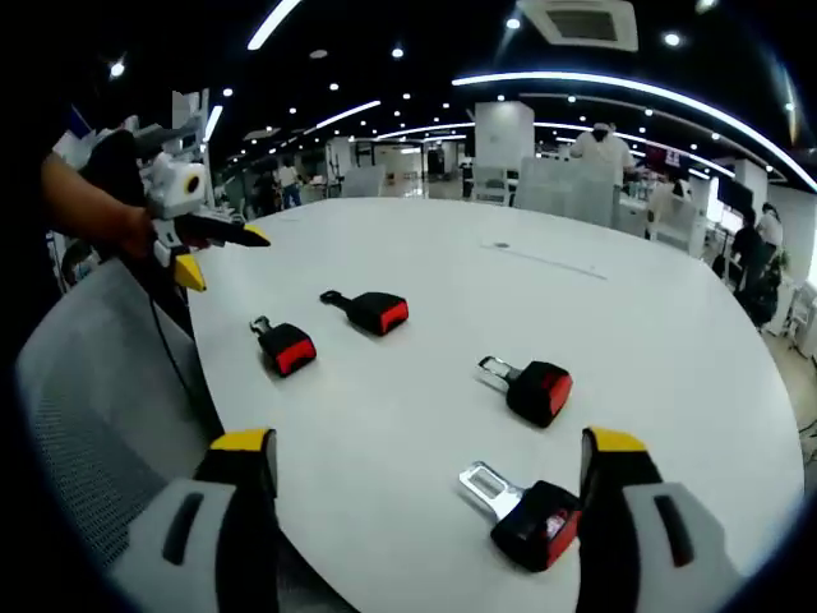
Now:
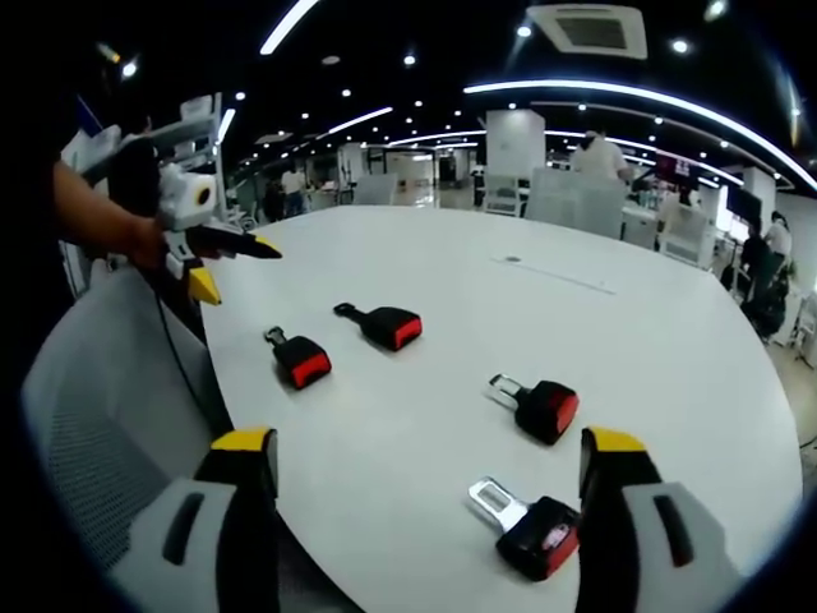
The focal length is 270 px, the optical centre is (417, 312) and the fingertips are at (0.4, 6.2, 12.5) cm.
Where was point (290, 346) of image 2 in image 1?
[275, 333]
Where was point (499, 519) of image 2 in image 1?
[493, 506]
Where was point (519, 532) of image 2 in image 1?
[515, 519]
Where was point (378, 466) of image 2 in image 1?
[366, 454]
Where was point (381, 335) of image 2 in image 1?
[366, 320]
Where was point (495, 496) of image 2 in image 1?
[488, 481]
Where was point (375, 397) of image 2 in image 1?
[362, 383]
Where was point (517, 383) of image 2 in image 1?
[507, 365]
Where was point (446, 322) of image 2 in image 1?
[433, 307]
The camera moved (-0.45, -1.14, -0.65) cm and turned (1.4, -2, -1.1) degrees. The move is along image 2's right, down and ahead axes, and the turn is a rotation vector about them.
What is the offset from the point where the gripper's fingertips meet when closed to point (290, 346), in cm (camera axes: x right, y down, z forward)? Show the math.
Same point in image 1: (275, 333)
Lens distortion: small
With the camera's turn undone = (275, 333) rotated by (-1.4, 2, 1.1) degrees = (286, 337)
Shift in y = 337 - 346 = -9 px, too small to triangulate
Estimated depth ≈ 28.7 cm
Right of the camera ≈ -14.8 cm
Down from the camera ≈ 4.0 cm
From the fingertips = (right, down, depth) - fingertips = (-14.8, 4.0, 28.7) - (0.4, 6.2, 12.5) = (-15.2, -2.2, 16.2) cm
Would the fingertips close on that exact spot? no
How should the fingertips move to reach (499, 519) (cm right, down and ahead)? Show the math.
Same point in image 1: (493, 506)
Lens distortion: too large to triangulate
Estimated depth ≈ 13.9 cm
Right of the camera ≈ 5.7 cm
Down from the camera ≈ 14.3 cm
From the fingertips = (right, down, depth) - fingertips = (5.7, 14.3, 13.9) - (0.4, 6.2, 12.5) = (5.3, 8.1, 1.4) cm
Would the fingertips close on that exact spot? no
